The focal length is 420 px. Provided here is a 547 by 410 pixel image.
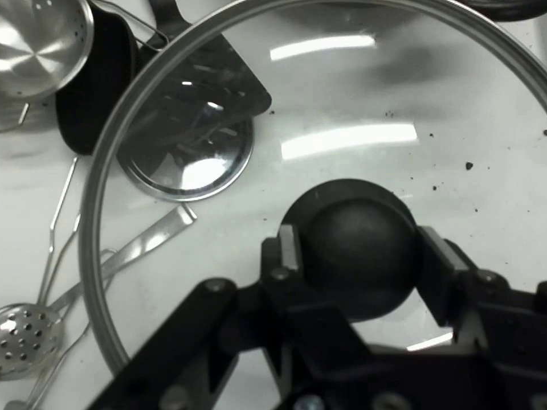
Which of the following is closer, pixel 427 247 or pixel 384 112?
pixel 427 247

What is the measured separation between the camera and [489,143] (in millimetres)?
322

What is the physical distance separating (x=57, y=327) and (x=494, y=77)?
375 mm

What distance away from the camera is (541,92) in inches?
7.84

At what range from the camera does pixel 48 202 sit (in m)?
0.309

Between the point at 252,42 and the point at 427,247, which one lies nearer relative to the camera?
the point at 427,247

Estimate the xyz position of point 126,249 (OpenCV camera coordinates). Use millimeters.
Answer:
(-106, 32, 304)

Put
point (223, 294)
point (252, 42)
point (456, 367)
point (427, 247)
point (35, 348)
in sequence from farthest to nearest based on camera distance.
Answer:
point (252, 42) > point (35, 348) > point (427, 247) > point (223, 294) > point (456, 367)

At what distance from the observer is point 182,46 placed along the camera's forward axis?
0.197m

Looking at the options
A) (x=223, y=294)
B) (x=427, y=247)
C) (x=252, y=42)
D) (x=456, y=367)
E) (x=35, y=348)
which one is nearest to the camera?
(x=456, y=367)

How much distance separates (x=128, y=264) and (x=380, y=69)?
9.50 inches

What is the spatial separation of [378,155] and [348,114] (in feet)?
0.129

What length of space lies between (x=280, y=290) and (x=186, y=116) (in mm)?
208

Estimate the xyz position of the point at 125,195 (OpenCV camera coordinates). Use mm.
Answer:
(-109, -7, 308)

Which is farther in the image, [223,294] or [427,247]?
[427,247]

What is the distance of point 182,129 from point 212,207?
6.0 cm

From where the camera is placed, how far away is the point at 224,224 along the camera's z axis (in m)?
0.309

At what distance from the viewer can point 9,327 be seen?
0.903ft

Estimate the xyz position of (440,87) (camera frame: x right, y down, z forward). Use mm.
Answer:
(131, -92, 328)

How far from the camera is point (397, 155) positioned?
319 mm

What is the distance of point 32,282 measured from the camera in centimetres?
29.8

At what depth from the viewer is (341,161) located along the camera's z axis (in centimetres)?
31.8

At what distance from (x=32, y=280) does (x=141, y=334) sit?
8.7 centimetres
